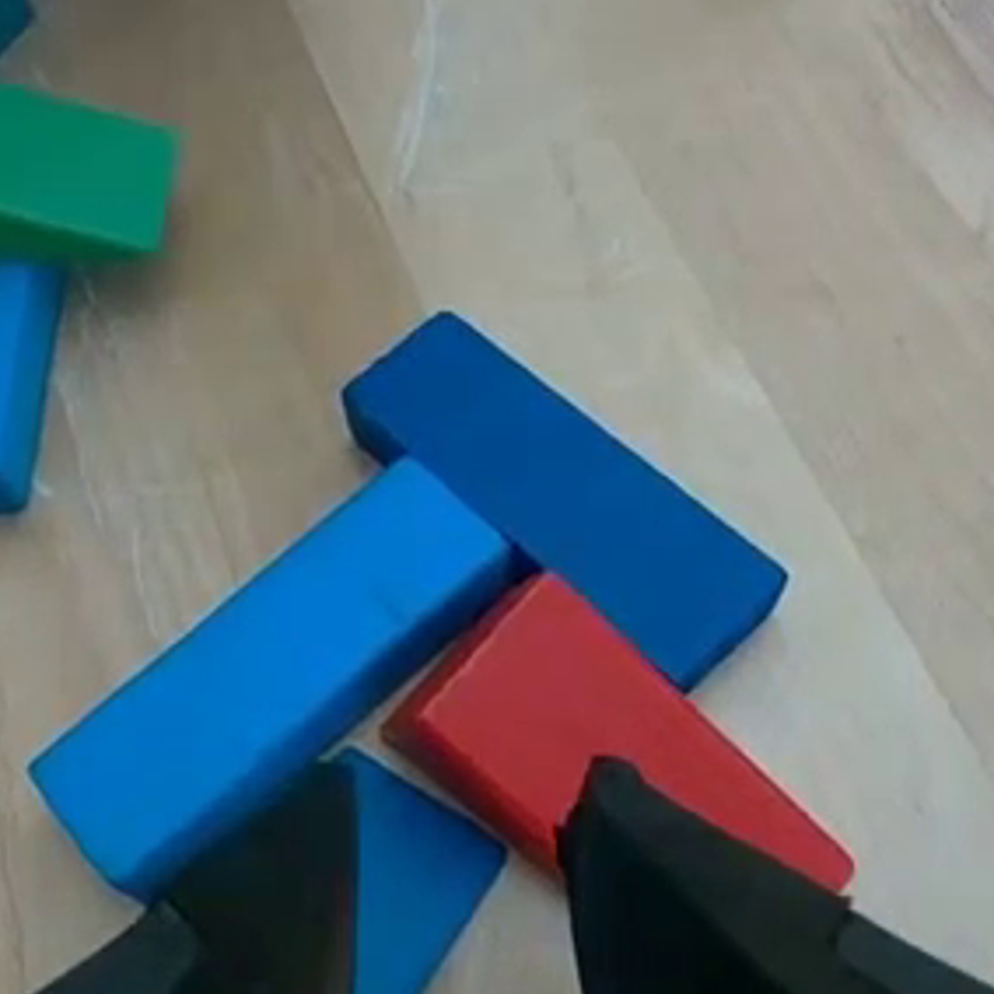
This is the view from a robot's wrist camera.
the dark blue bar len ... 73 millimetres
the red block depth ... 151 millimetres
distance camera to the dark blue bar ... 171 millimetres
